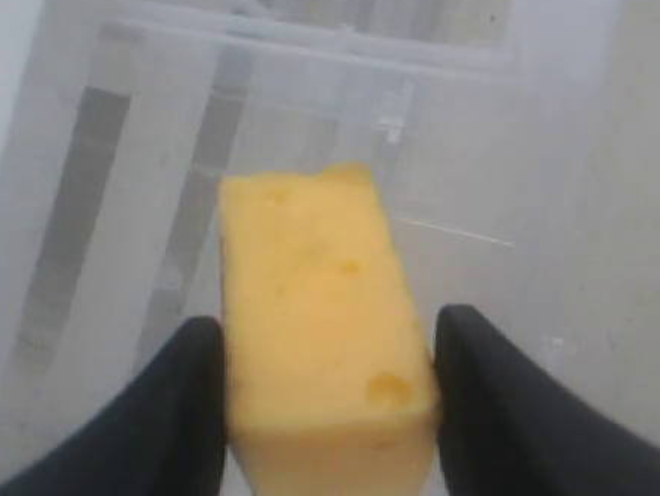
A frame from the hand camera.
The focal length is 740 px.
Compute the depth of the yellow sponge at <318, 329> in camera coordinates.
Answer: It's about 125 mm away.
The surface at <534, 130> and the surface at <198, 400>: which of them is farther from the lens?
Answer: The surface at <534, 130> is the more distant one.
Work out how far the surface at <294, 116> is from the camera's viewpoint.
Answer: Maybe 287 mm.
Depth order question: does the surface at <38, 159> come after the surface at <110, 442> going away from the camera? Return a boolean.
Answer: True
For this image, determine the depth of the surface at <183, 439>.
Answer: Approximately 95 mm.
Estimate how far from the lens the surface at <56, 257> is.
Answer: Maybe 201 mm.
